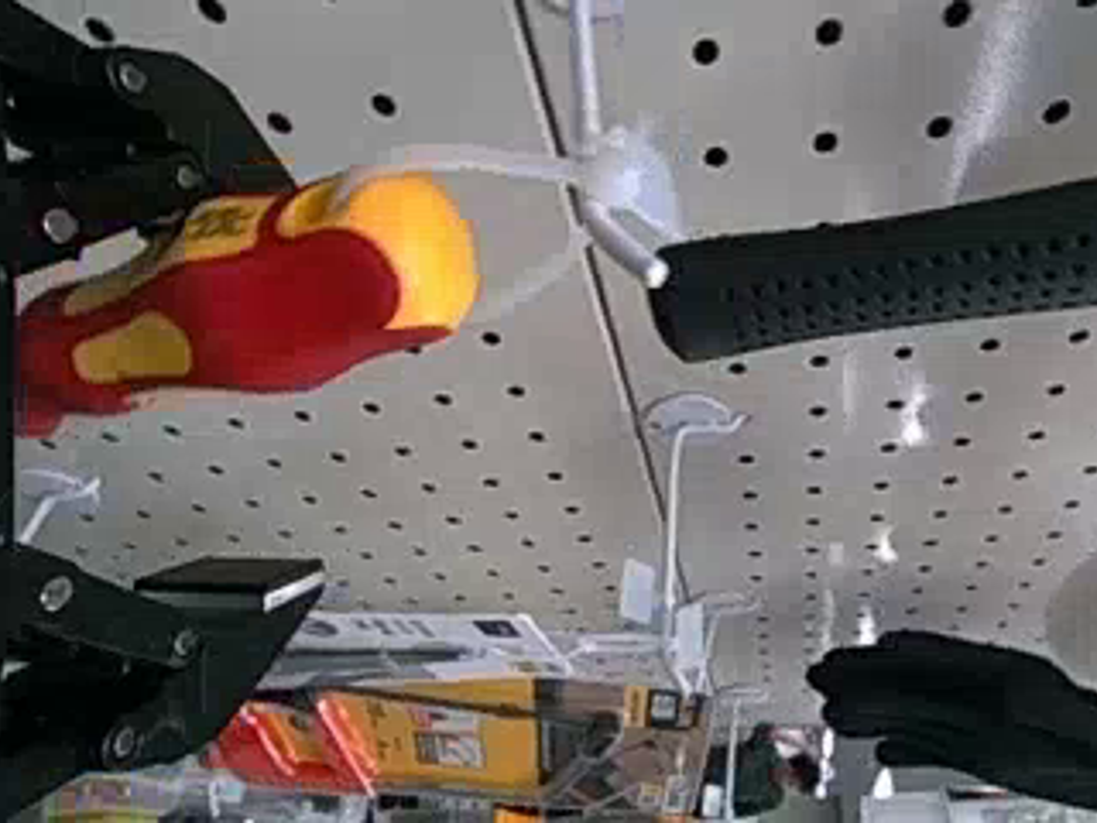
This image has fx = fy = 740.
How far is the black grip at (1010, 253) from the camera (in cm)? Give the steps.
True size ≈ 2.1 cm
Edge pixels: (1002, 196), (1020, 315)
Size in the image = √((1020 - 1002)² + (315 - 196)²) = 120 px
Depth = focal length · true size / size in the image = 740 · 2.1 / 120 = 12.9 cm
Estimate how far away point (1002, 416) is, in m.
0.29
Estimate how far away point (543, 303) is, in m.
0.24
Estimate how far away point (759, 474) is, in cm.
32.4
